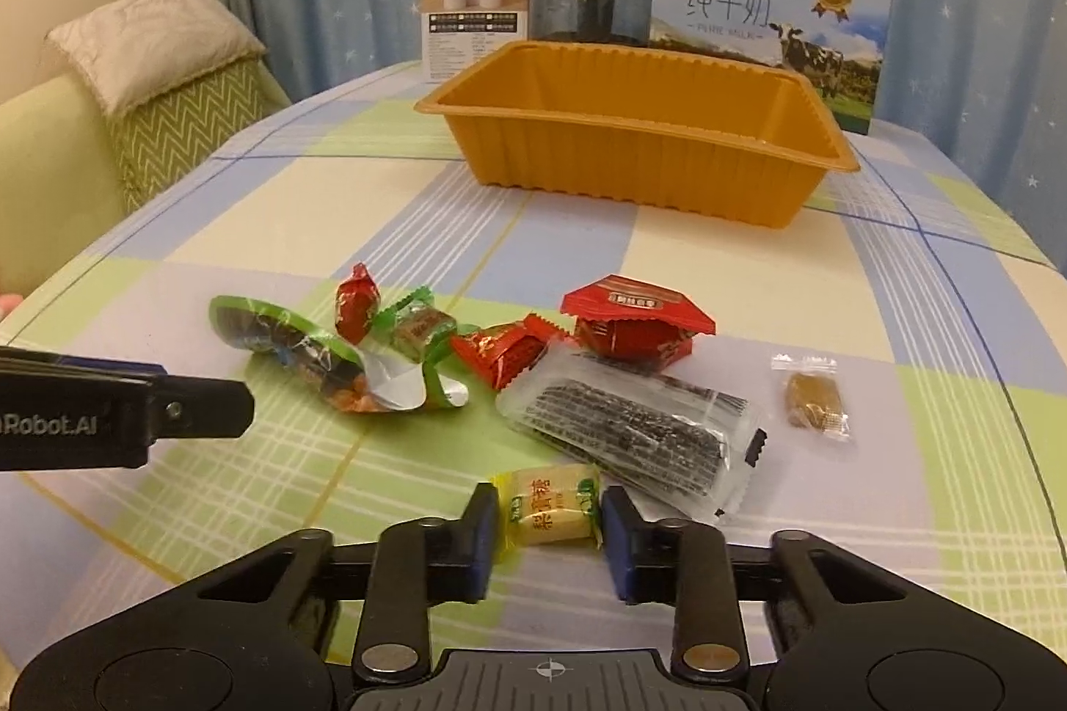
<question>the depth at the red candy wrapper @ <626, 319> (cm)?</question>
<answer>18.2 cm</answer>
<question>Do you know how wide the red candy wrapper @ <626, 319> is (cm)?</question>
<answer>2.8 cm</answer>
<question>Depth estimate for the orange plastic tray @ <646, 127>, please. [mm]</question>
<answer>281 mm</answer>
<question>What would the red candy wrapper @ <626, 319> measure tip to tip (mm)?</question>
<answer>46 mm</answer>
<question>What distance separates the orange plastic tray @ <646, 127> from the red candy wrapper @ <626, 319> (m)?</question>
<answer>0.155 m</answer>
